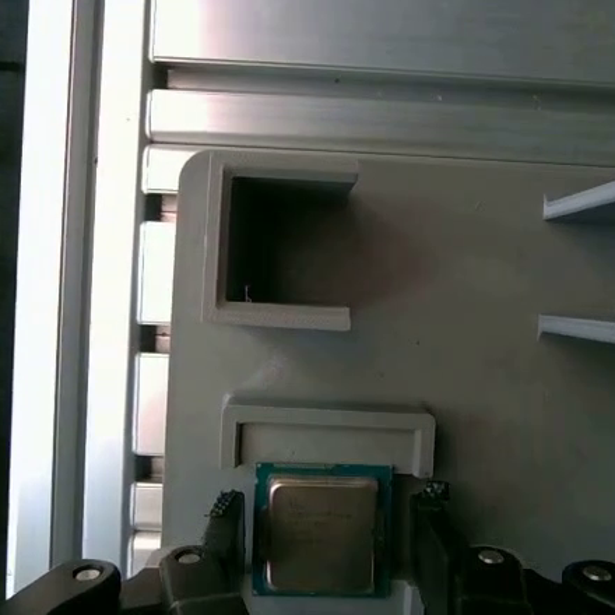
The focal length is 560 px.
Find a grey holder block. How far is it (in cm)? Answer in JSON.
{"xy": [263, 429], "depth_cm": 15.3}
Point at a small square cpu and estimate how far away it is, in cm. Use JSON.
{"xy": [322, 516], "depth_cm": 14.8}
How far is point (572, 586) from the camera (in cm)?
10.4
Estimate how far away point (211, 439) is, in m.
0.162
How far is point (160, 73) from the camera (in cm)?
17.1
